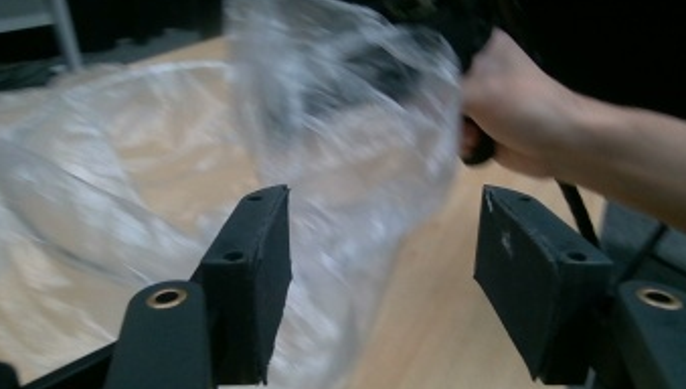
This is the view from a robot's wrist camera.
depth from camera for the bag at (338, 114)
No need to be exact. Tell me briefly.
It's roughly 21 centimeters from the lens.
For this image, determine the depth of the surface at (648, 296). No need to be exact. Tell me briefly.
7 centimeters from the camera.
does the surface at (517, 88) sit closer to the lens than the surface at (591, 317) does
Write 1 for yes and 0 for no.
0
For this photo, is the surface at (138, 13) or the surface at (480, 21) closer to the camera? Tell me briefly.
The surface at (480, 21) is nearer the lens.
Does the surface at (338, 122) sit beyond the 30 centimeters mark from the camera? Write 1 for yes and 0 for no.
0
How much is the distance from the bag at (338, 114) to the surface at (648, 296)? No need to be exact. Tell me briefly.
Best guess: 16 centimeters.
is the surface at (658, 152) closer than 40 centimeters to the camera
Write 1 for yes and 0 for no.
1
